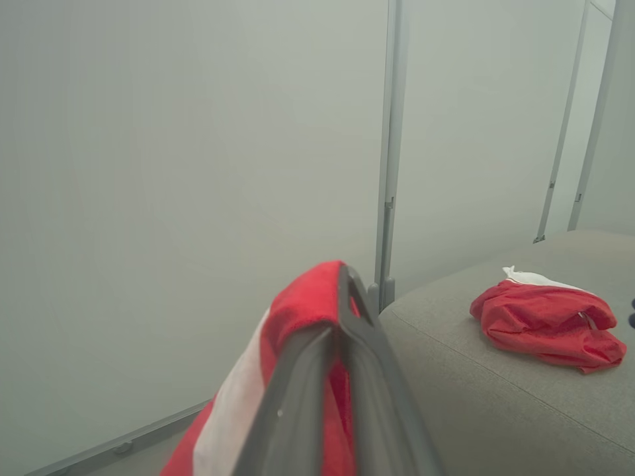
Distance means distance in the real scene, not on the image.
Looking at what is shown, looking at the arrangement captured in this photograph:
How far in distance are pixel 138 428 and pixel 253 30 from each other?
2.756 ft

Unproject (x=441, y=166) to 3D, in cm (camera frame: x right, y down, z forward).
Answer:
(39.6, -22.7, 100.9)

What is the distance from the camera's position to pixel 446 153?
3.299 ft

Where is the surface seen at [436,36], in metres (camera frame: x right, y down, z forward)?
(0.317, -0.539, 0.848)

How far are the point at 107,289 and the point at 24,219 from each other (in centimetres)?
16.5

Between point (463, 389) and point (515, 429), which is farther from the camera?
point (463, 389)

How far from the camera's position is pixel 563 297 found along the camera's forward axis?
1.438 feet

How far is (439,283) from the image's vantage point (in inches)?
28.43

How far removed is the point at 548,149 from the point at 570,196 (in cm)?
32.1

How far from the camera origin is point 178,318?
2.218 ft

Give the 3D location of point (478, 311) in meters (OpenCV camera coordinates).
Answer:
(0.274, 0.125, 0.523)

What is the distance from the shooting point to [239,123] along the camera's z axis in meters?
0.647

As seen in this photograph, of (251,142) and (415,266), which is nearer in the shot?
(251,142)

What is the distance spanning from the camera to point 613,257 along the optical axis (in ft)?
2.639

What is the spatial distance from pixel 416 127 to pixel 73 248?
83.7 cm

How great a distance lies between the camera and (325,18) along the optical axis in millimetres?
685

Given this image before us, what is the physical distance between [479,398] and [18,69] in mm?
811

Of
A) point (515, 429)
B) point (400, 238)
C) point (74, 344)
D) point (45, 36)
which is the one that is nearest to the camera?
point (515, 429)

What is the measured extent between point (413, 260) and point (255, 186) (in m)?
0.610

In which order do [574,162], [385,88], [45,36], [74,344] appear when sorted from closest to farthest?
[45,36] < [74,344] < [385,88] < [574,162]

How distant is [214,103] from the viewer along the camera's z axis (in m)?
0.613

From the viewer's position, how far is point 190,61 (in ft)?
1.888

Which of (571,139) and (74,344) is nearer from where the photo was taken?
(74,344)
